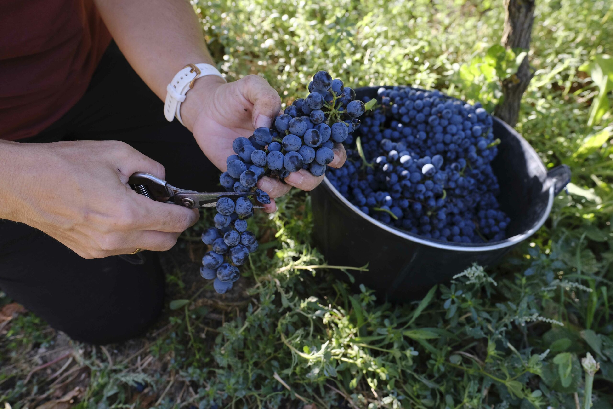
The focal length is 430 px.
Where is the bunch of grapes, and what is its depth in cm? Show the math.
Location: (276, 161)
Opposite edges: (200, 273), (342, 82)
Size in pixels = √((342 - 200)² + (273 - 82)²) = 238 px
Physical size ≈ 21.0 cm
Distance from the camera = focal length · physical size / size in pixels = 430 · 21.0 / 238 = 37.9 cm
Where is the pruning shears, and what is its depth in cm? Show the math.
Location: (178, 193)
Opposite edges: (128, 184), (262, 207)
Size in pixels = √((262 - 128)² + (207 - 184)²) = 136 px
Physical size ≈ 12.6 cm
Distance from the camera = focal length · physical size / size in pixels = 430 · 12.6 / 136 = 39.8 cm
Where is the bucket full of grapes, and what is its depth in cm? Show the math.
Location: (429, 193)
Opposite edges: (315, 226), (565, 165)
Size in pixels = √((565 - 315)² + (226 - 165)²) = 257 px
Physical size ≈ 33.6 cm
Distance from the camera = focal length · physical size / size in pixels = 430 · 33.6 / 257 = 56.2 cm
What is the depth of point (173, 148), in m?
0.625
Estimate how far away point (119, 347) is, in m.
0.636
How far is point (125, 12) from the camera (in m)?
0.533
